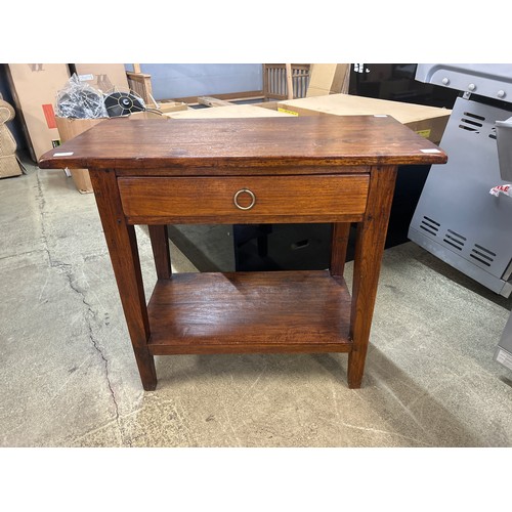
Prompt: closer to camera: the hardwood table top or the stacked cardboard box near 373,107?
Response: The hardwood table top is nearer the lens.

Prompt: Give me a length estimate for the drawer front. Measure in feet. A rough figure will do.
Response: About 2ft.

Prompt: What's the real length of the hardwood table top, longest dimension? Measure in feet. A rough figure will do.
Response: Roughly 3ft at its longest.

